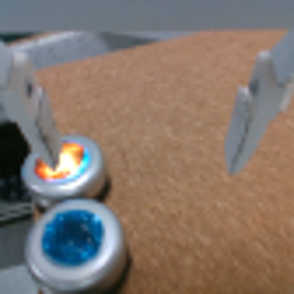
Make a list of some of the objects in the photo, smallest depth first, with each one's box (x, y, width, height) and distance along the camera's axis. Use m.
- silver round tin: [24, 200, 102, 94], 0.242 m
- silver round tin: [21, 136, 84, 70], 0.296 m
- black plastic part: [0, 122, 28, 81], 1.765 m

